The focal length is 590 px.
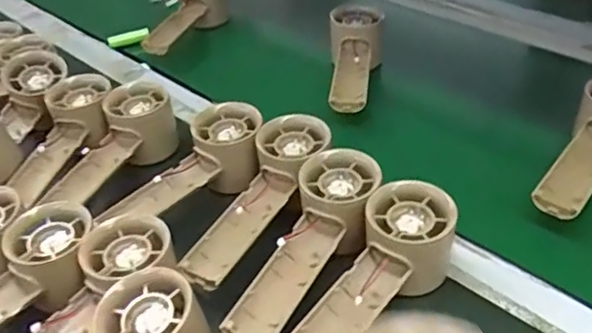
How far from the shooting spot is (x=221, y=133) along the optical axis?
48.0 cm

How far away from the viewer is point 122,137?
50.6 centimetres

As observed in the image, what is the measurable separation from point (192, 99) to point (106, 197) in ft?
0.618

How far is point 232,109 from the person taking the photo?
487 mm

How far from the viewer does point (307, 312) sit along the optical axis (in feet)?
1.172

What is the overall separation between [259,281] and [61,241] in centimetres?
14.0

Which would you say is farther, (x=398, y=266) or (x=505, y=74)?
(x=505, y=74)

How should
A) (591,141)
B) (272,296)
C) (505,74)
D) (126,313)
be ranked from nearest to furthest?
(126,313)
(272,296)
(591,141)
(505,74)

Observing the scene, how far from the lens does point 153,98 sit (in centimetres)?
52.3

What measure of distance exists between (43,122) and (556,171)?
0.452 m

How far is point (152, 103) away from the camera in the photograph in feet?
1.698

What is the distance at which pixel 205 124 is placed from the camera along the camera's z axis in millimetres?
489

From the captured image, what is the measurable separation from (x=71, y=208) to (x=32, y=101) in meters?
0.190

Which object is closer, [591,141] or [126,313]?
[126,313]

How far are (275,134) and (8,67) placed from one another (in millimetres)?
289

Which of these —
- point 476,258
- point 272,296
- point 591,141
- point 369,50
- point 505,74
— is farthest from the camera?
point 505,74

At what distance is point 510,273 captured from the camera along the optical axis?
409 mm

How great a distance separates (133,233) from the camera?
0.391 metres

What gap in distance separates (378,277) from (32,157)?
30.9cm

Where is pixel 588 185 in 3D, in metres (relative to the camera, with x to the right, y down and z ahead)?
(0.218, 0.014, 0.444)

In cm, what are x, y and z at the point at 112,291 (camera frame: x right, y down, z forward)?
(-10.8, 7.4, 34.6)

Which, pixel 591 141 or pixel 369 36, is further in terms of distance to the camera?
pixel 369 36

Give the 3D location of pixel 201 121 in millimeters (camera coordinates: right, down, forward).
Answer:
(-79, -37, 492)
